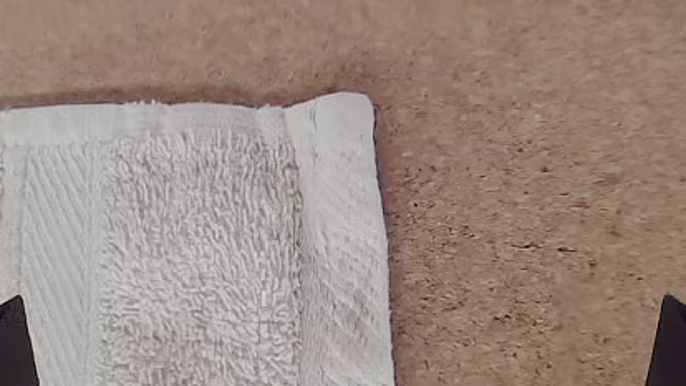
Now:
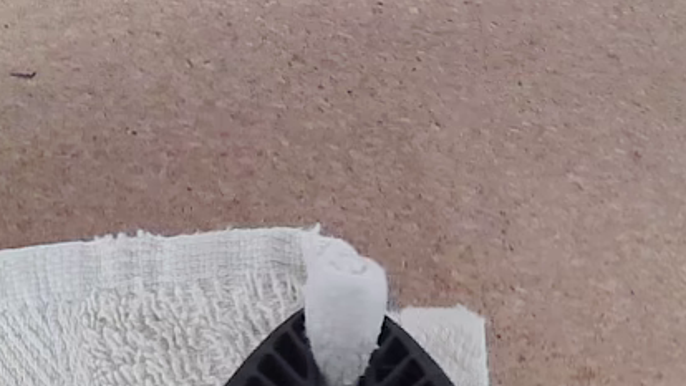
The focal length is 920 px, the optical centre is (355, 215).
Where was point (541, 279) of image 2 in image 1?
[555, 95]
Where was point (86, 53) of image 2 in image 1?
out of view
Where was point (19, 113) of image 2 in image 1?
[67, 16]
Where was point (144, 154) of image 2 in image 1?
[182, 32]
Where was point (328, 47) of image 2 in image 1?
out of view
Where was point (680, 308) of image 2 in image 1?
out of view
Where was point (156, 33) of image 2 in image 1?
out of view
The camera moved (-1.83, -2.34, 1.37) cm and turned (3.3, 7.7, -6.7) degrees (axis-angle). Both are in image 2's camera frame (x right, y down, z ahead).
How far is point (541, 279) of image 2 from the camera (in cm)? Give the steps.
Match in image 1: (555, 95)
Lens distortion: too large to triangulate
Depth ~ 18.0 cm
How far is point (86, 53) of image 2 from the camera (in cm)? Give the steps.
Match in image 1: out of view, so can't triangulate
Depth ~ 18.7 cm
